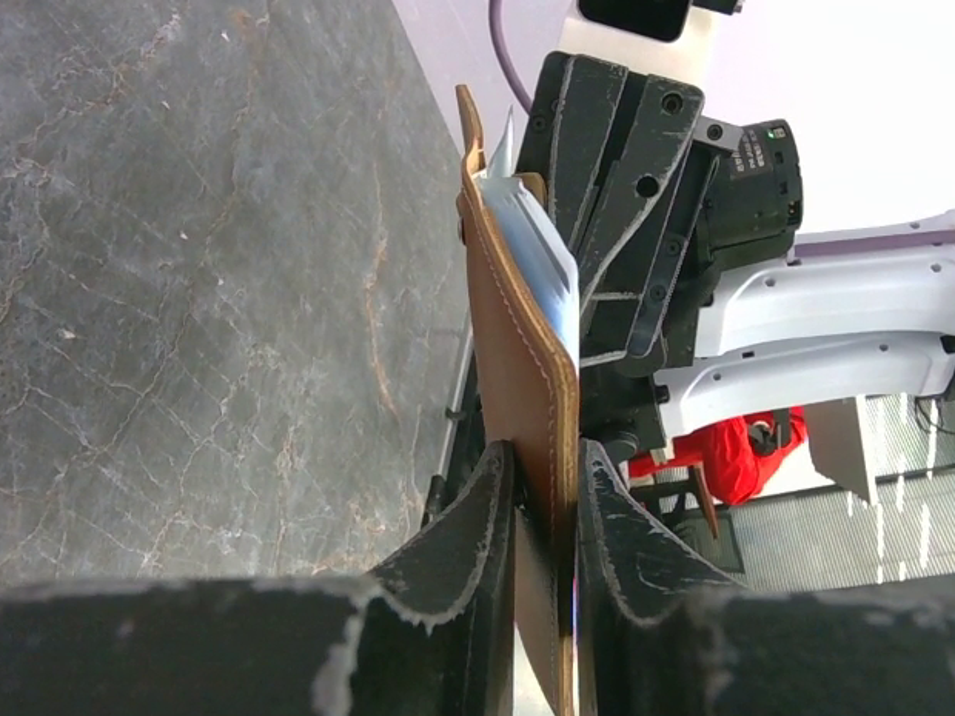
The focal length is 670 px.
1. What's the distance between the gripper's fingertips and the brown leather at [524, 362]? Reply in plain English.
The brown leather at [524, 362] is 0.040 meters away.
